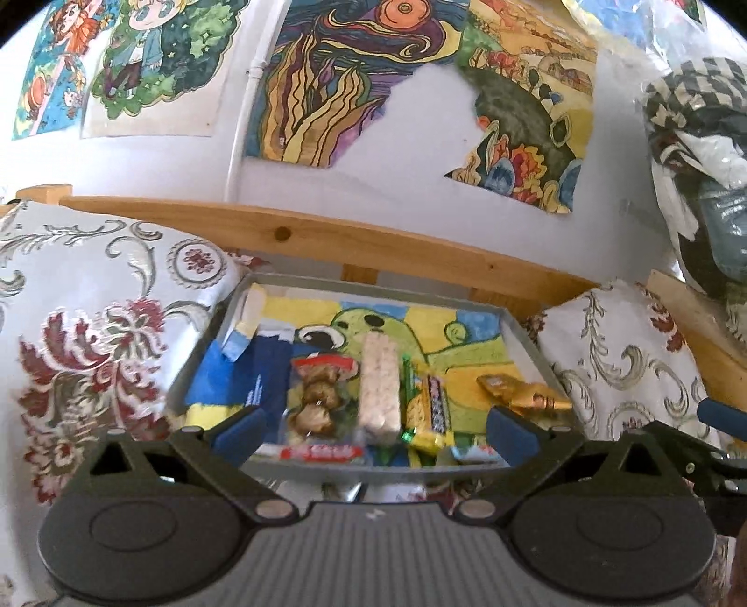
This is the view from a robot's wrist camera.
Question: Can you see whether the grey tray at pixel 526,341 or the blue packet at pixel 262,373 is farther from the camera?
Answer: The grey tray.

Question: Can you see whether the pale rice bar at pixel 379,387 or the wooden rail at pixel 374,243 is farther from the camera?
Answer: The wooden rail.

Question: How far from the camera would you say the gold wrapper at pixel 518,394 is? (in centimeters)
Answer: 30.9 centimeters.

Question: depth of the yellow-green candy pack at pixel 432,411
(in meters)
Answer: 0.298 meters.

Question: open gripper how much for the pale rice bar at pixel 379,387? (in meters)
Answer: 0.036 meters.

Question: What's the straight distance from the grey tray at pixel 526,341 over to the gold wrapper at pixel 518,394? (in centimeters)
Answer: 13.0 centimeters.

